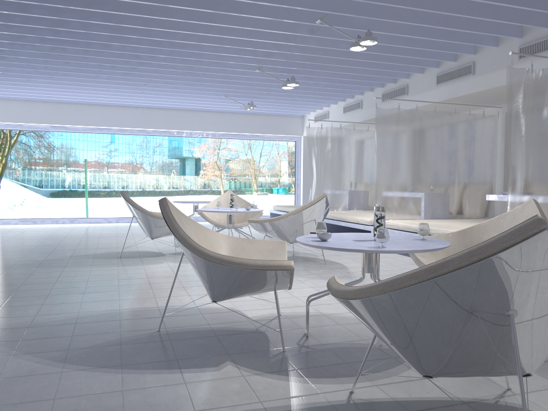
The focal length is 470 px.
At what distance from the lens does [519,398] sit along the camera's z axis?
1.87m

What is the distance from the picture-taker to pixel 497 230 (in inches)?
128

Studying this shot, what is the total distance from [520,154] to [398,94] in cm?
354

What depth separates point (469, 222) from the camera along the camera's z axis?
19.1 ft

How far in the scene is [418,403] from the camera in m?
1.82

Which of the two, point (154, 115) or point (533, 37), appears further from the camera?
point (154, 115)

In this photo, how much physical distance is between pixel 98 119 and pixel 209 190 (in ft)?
11.5

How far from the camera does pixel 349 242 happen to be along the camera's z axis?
8.22ft

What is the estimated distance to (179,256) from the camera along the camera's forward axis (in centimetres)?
552

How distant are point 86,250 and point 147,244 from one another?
0.86 m

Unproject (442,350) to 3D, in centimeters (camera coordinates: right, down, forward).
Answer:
(52, 45, 147)

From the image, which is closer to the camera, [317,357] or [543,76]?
[317,357]

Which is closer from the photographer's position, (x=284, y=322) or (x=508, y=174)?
(x=284, y=322)

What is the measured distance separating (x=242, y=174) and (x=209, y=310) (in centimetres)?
956

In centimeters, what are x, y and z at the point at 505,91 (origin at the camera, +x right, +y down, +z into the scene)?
(281, -139, 576)

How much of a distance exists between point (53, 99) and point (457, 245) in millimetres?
8634

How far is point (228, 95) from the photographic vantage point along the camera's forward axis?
8.77m

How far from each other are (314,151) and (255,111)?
2.68 m

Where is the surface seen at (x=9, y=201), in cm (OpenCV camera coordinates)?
(-606, -9, 1086)

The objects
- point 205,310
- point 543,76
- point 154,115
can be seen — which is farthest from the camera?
point 154,115

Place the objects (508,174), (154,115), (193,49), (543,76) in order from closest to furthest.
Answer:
(543,76)
(193,49)
(508,174)
(154,115)

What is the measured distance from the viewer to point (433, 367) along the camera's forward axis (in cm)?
151

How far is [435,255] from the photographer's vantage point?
3.29 metres
